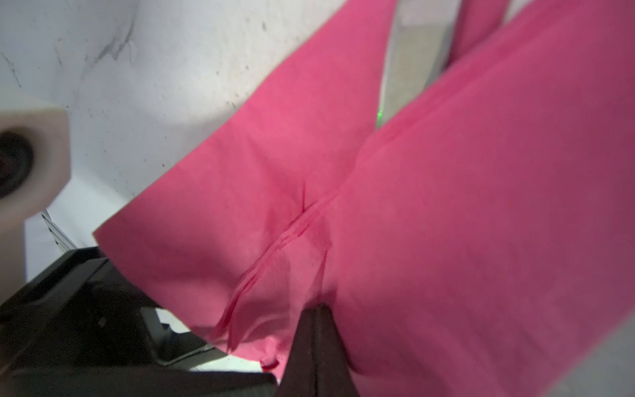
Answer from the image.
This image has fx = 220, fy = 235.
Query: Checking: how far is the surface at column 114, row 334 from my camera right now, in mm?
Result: 105 millimeters.
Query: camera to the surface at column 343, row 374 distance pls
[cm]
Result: 6 centimeters.
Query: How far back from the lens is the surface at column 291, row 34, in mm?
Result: 62 millimeters.
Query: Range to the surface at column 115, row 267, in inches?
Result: 4 inches.
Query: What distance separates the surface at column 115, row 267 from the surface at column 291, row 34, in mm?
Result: 120 millimeters.
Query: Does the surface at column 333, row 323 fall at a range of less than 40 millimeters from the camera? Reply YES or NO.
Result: NO.
